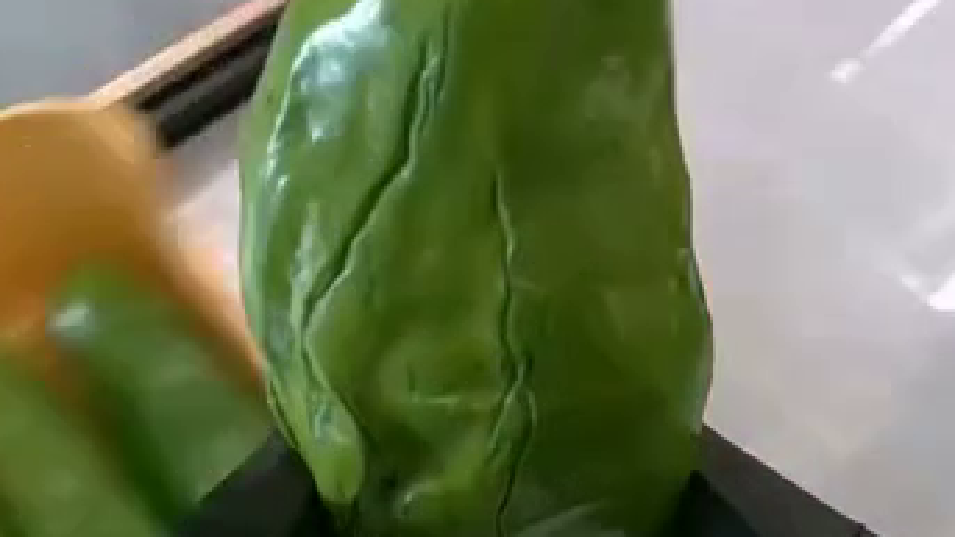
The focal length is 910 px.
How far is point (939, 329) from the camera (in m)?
0.33
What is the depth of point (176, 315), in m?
0.27
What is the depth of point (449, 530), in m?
0.08
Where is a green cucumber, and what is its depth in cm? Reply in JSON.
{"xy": [483, 279], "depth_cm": 7.4}
